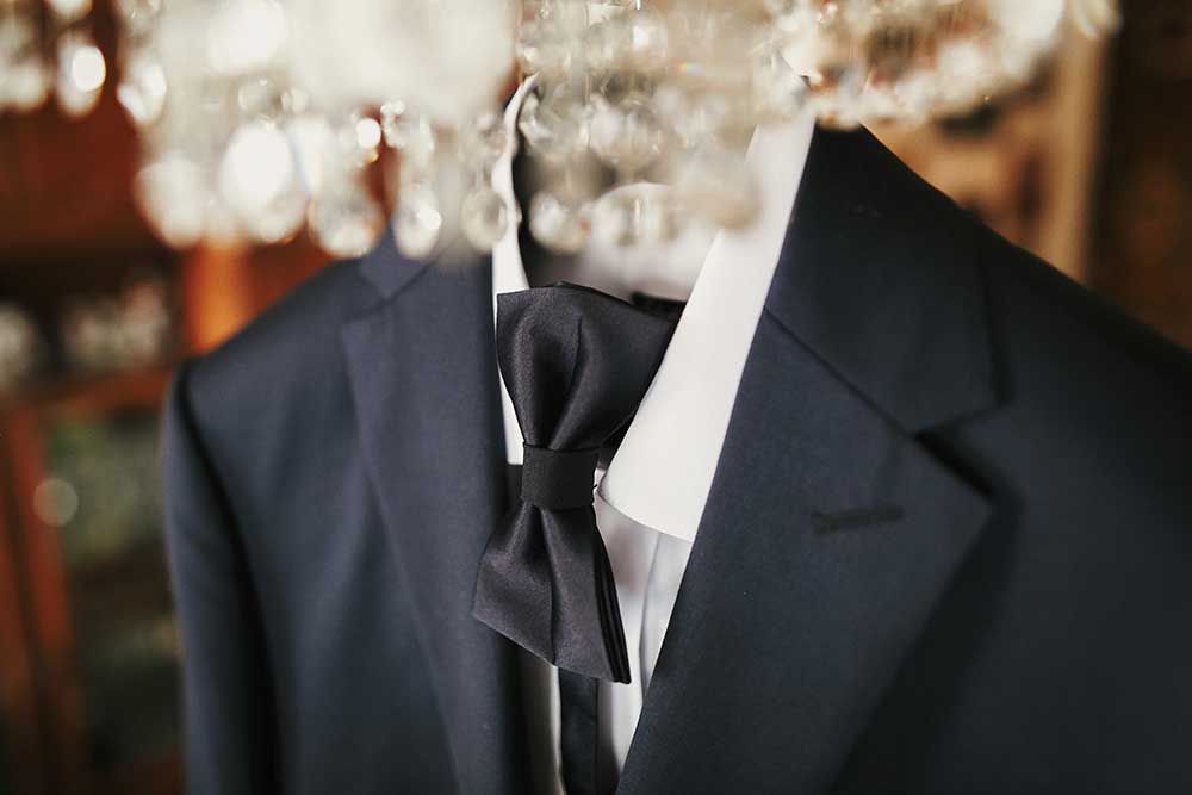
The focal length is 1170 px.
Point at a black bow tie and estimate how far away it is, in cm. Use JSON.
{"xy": [565, 438], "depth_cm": 34.5}
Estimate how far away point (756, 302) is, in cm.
34.5
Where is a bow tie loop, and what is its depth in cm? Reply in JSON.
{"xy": [558, 477], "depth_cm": 34.6}
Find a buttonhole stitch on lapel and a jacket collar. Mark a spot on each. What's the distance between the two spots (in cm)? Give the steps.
Buttonhole stitch on lapel: at (856, 519), depth ≈ 33.8 cm
Jacket collar: at (886, 285), depth ≈ 33.9 cm
Gap across the image ≈ 6.8 cm
Depth gap = 33.9 - 33.8 = 0.1 cm
Straight-line distance = sqrt(gap across the image^2 + depth gap^2) = sqrt(6.8^2 + 0.1^2) = 6.8 cm
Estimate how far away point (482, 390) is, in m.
0.381
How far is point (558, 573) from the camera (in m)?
0.347
